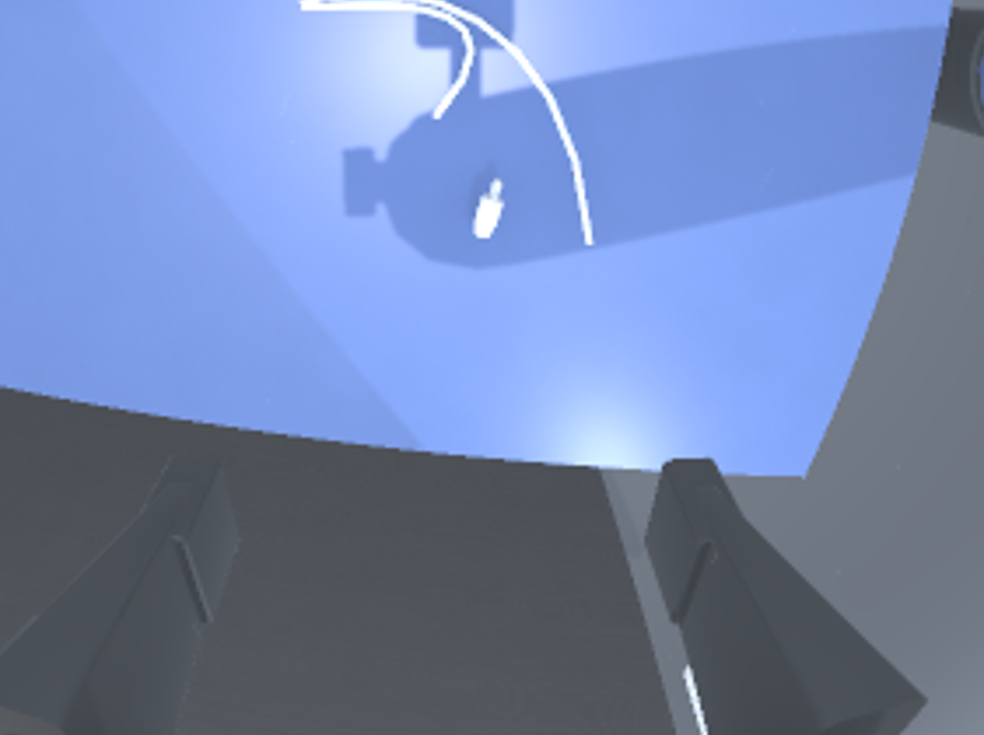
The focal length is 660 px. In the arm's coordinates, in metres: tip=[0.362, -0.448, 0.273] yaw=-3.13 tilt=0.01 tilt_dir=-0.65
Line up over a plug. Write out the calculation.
Plug: at (488, 211)
Where the gripper would land: (446, 174)
Offset right in the image ≈ 0.023 m
Offset up in the image ≈ -0.017 m
Image right, in the arm's axes = (cos(yaw), sin(yaw)) = (cos(-3.13), sin(-3.13)) = (-1.000, -0.012)
Image up, in the arm's axes = (-sin(yaw), cos(yaw)) = (0.012, -1.000)
Move = offset right × image right + offset up × image up = 0.023 × (-1.000, -0.012) + (-0.017) × (0.012, -1.000) = (-0.023, 0.017) m
Target = tip + move = (0.362, -0.448) + (-0.023, 0.017) = (0.339, -0.431) m
Distance to move = √((-0.023)² + 0.017²) = 0.029 m
Lined up to begin with (within 0.02 m)? 0.029 ≥ 0.02, so no
